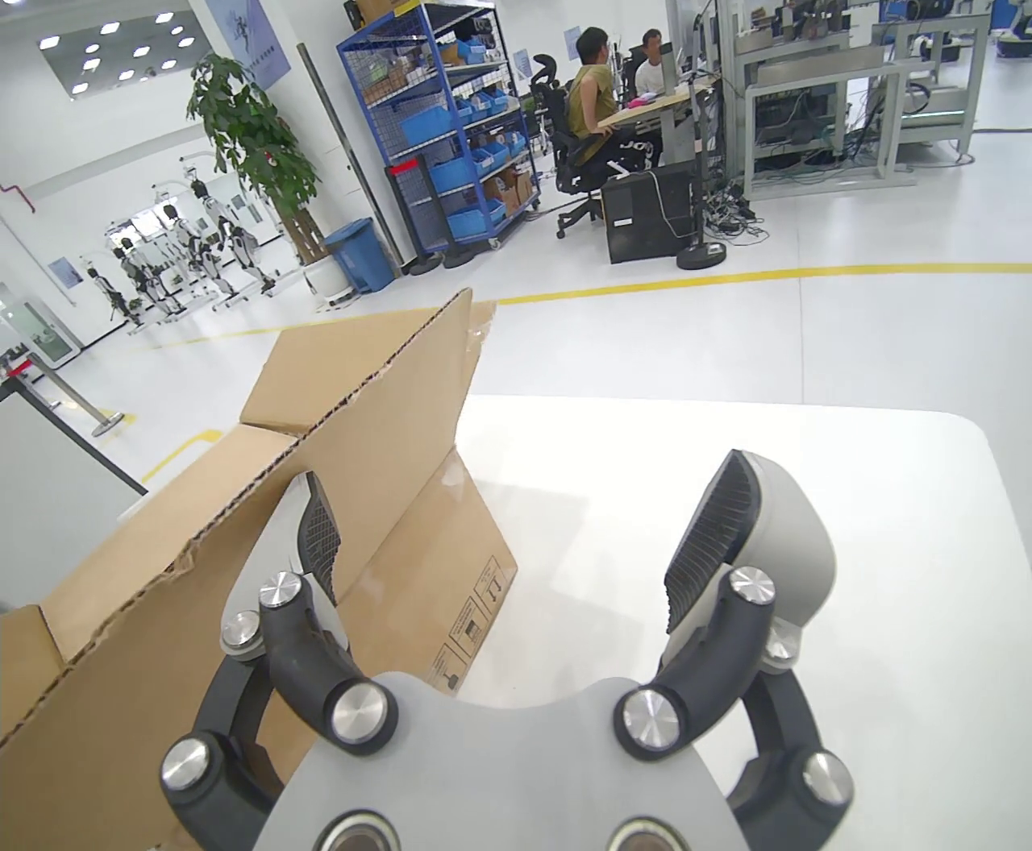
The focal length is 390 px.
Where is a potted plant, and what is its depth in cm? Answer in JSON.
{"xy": [243, 121], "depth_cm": 271.3}
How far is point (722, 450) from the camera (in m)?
0.38
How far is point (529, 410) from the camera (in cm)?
52.8
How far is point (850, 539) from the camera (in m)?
0.29
